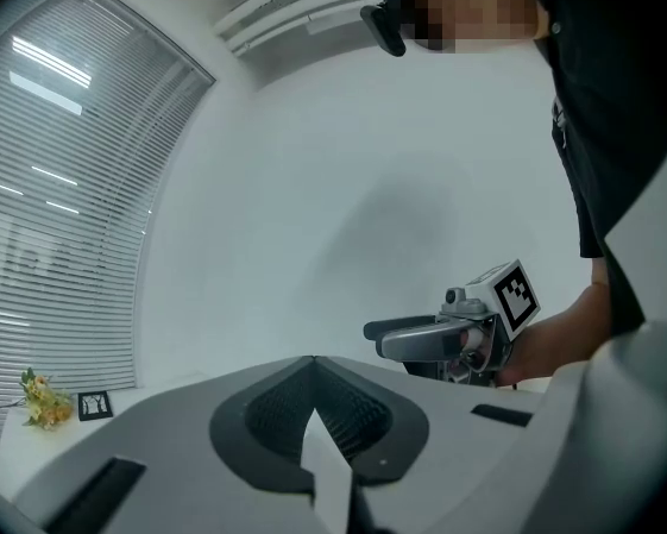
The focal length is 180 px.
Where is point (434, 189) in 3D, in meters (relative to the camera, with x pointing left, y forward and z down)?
(-0.300, 0.473, -0.227)

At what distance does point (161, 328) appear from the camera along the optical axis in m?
0.55

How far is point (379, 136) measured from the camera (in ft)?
1.84

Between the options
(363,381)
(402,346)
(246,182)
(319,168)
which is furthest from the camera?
(246,182)

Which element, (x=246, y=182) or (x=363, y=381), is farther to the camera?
(x=246, y=182)

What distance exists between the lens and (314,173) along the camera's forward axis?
2.084 ft

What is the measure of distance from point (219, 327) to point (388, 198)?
0.85 metres

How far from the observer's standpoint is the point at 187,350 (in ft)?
2.11

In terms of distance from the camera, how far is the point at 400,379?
72 mm

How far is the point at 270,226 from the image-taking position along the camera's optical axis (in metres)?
0.67

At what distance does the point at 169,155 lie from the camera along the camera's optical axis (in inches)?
21.80

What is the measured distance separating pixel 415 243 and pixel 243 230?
681 mm

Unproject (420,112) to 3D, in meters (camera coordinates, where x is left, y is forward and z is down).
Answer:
(-0.336, 0.521, -0.580)

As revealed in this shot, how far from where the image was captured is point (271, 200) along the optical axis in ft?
2.27

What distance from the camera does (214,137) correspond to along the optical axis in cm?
75.1

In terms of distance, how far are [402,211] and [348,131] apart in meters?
0.41

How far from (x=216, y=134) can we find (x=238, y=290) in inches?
35.43

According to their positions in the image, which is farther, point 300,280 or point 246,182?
point 246,182

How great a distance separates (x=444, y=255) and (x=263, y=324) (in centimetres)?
62.0

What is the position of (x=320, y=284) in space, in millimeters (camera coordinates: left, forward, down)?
(40, 551, 56)

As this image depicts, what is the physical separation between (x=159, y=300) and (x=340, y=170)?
0.90m

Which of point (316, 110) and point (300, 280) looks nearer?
point (300, 280)

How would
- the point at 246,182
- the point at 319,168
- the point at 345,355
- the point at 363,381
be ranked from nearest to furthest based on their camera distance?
the point at 363,381
the point at 345,355
the point at 319,168
the point at 246,182
